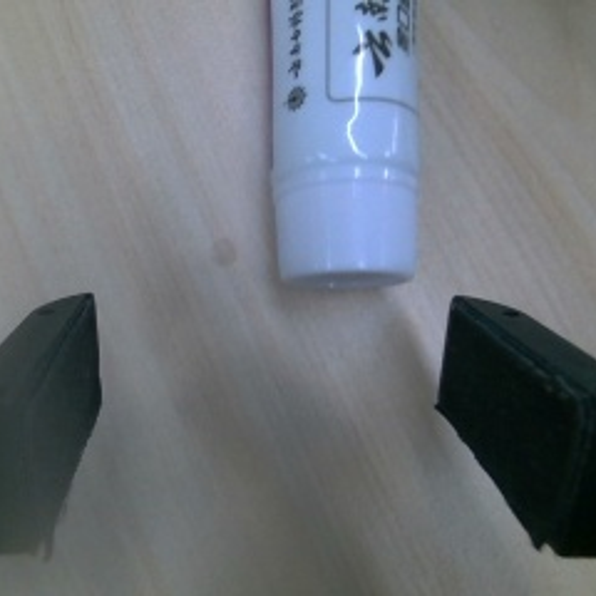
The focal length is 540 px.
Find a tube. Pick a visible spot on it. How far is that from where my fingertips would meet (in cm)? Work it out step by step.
Where the fingertips would meet: at (265, 329), depth ≈ 11.2 cm
Tube: at (343, 137), depth ≈ 10.8 cm
Forward = object depth − fingertip depth = 10.8 − 11.2 = -0.4 cm
Right of the fingertips ≈ 1.5 cm
Down from the fingertips ≈ -3.9 cm
Distance = √(forward² + right² + down²) = √((-0.4)² + 1.5² + (-3.9)²) = 4.2 cm
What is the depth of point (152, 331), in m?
0.13
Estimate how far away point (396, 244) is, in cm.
10.8
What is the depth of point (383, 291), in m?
0.12
